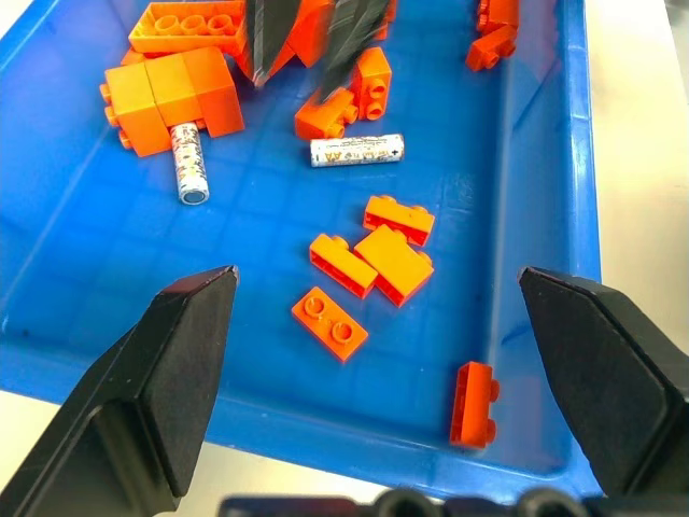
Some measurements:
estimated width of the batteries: 1.3 cm
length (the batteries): 4.5 cm
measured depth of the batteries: 20.4 cm
